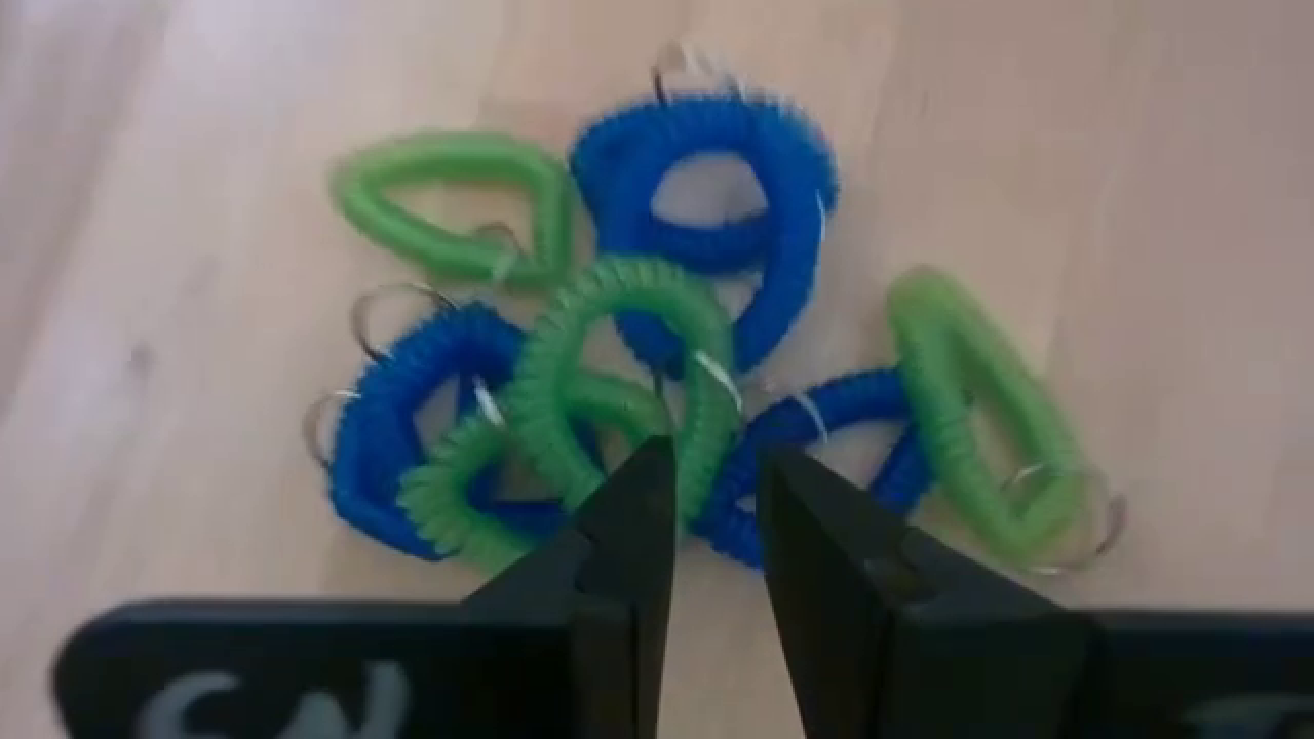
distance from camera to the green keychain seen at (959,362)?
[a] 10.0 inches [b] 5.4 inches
[b] 5.4 inches
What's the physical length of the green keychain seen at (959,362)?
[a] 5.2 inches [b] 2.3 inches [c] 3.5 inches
[b] 2.3 inches
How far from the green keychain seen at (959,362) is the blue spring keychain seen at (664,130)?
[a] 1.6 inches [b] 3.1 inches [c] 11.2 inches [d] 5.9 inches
[b] 3.1 inches
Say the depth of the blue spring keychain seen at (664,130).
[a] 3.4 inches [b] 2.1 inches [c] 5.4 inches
[c] 5.4 inches
